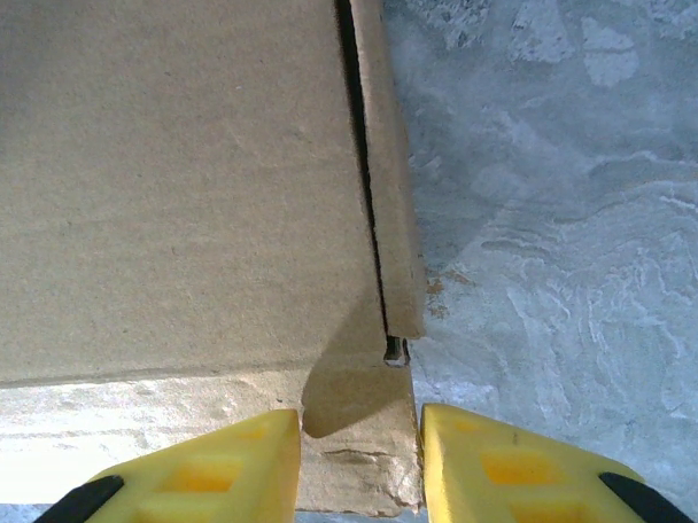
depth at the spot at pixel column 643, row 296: 11.4 cm
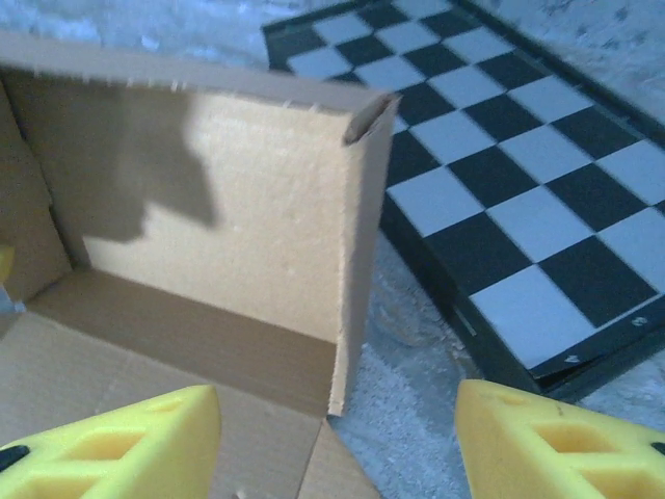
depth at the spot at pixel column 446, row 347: 22.1 cm
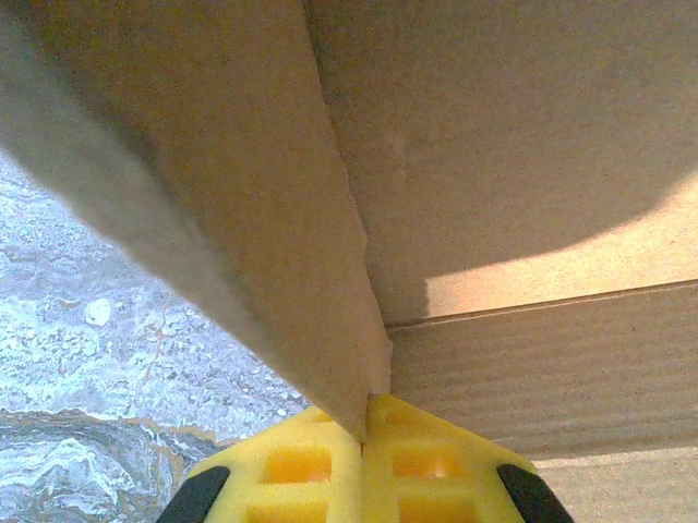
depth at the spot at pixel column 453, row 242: 10.3 cm
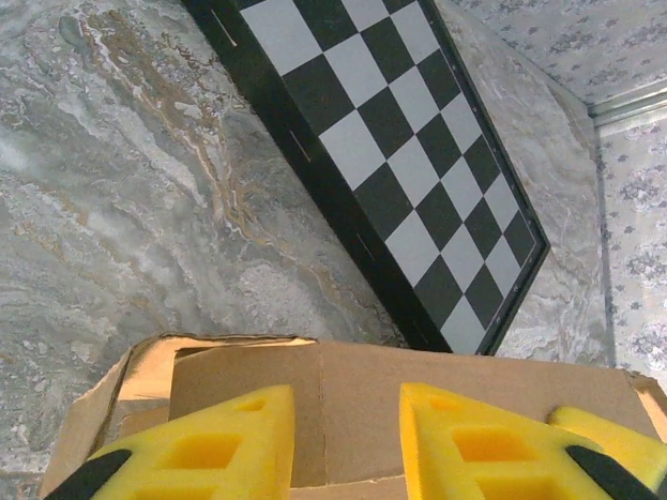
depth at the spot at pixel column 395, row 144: 29.2 cm
